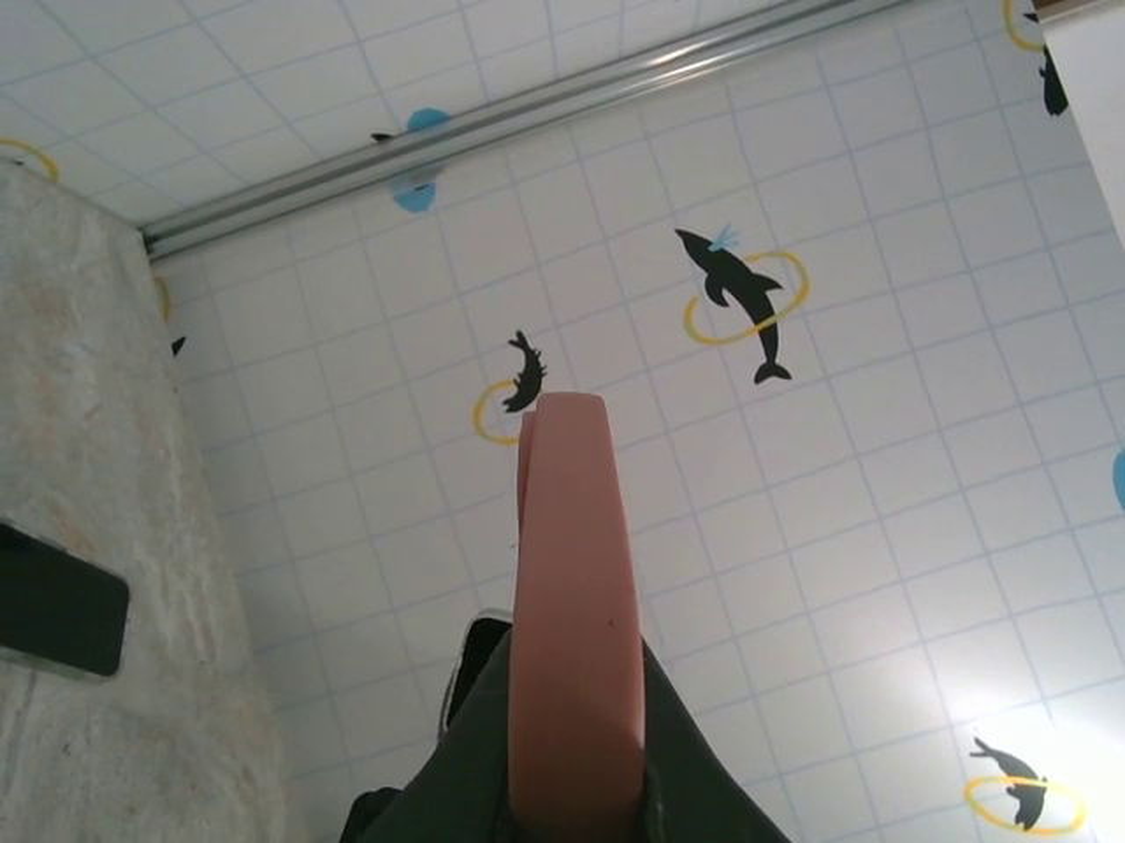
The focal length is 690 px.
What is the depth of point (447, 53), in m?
0.607
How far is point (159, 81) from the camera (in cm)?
52.8
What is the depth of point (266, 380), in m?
0.729
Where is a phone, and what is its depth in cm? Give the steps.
Position in the image: (64, 606)
Edge pixels: (40, 657), (71, 555)
Apparent size = √((71 − 40)² + (657 − 555)²) = 107 px
Physical size ≈ 6.6 cm
Distance from the camera = focal length × physical size / apparent size = 690 × 6.6 / 107 = 42.6 cm
